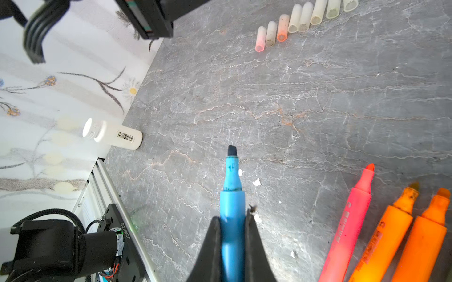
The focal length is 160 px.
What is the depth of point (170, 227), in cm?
27.4
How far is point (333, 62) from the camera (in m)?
0.20
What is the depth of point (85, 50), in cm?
43.0
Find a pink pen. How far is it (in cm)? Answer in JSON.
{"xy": [357, 206], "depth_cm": 14.4}
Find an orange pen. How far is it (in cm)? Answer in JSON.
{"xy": [396, 220], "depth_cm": 12.9}
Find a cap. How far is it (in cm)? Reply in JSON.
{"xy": [93, 125], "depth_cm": 33.2}
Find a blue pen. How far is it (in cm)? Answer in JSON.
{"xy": [233, 195], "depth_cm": 8.4}
